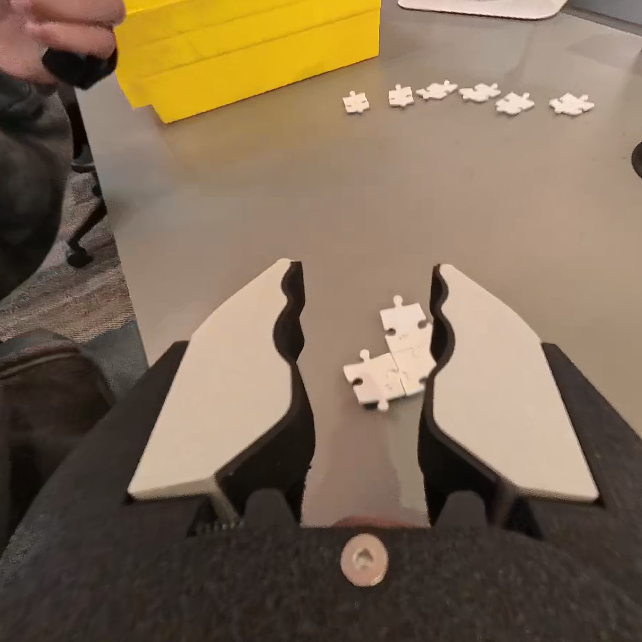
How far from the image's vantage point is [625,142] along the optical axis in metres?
0.28

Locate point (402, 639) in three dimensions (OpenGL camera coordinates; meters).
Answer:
(0.010, -0.036, -0.044)

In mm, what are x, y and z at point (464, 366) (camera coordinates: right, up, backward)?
(32, -10, -82)

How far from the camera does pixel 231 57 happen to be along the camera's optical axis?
1.286ft

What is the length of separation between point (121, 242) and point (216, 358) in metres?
0.28

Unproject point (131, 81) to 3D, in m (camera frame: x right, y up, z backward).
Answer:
(-0.181, 0.236, -0.384)

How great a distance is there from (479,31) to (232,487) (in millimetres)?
577

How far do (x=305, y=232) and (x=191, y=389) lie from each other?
0.23 meters

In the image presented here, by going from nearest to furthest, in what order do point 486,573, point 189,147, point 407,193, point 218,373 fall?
point 486,573 < point 218,373 < point 407,193 < point 189,147

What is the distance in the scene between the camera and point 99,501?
0.07 meters

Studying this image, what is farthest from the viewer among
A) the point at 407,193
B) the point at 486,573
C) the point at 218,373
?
the point at 407,193

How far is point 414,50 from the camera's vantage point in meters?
0.43

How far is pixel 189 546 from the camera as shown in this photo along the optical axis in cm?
5.5

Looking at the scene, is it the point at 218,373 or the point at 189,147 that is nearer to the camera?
the point at 218,373

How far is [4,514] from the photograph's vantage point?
0.23 m

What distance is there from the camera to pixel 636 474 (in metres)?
0.06

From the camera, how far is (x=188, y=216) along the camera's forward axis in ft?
1.08

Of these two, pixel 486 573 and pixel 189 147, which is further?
pixel 189 147

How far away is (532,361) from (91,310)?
140.6 cm

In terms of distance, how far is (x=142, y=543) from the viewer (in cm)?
6.0

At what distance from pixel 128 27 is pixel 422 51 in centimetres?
31.1

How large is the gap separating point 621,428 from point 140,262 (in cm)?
31.7

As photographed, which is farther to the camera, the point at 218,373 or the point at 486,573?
the point at 218,373
